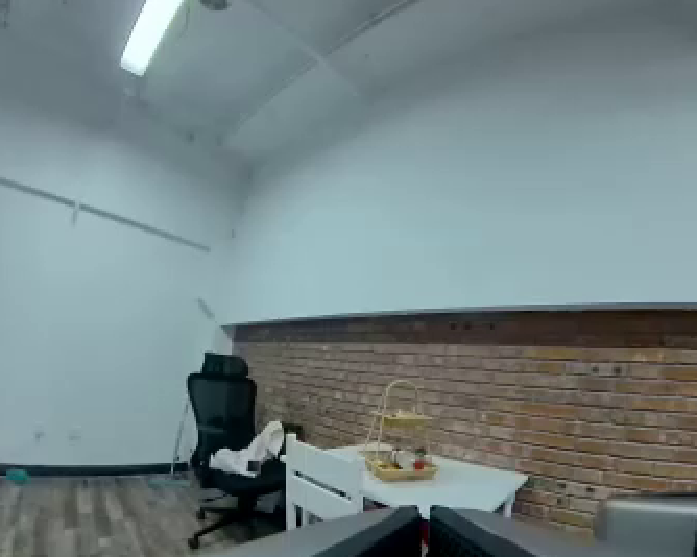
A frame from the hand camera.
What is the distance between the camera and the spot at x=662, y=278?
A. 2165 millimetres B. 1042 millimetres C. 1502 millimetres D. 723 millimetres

D.

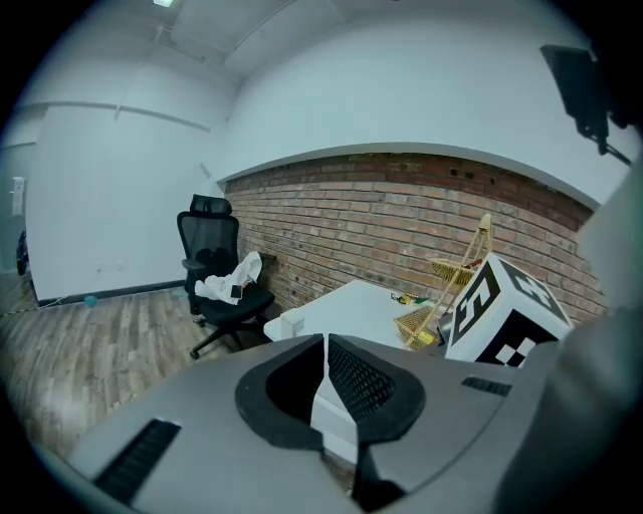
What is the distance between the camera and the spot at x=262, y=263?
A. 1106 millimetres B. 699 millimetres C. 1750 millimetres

A.

